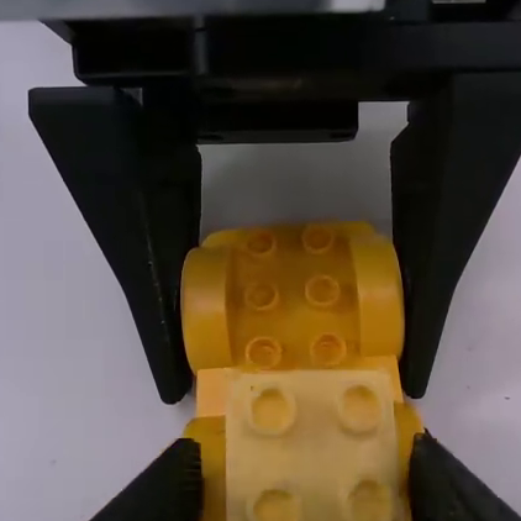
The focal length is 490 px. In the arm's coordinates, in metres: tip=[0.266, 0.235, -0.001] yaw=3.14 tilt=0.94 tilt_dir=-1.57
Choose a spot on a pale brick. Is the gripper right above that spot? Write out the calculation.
Pale brick: pixel (319, 458)
Where the gripper would land: (305, 463)
Gap right in the picture ≈ 0.002 m
Gap up in the picture ≈ -0.001 m
Picture right, in the arm's axes = (cos(yaw), sin(yaw)) = (cos(3.14), sin(3.14)) = (-1.000, 0.002)
Picture up, in the arm's axes = (-sin(yaw), cos(yaw)) = (-0.002, -1.000)
Move = gap right × picture right + gap up × picture up = 0.002 × (-1.000, 0.002) + (-0.001) × (-0.002, -1.000) = (-0.002, 0.001) m
Goal = tip + move = (0.266, 0.235) + (-0.002, 0.001) = (0.264, 0.236) m
Distance to move = √((-0.002)² + 0.001²) = 0.002 m
Lined up (within 0.02 m)? 0.002 < 0.02, so yes
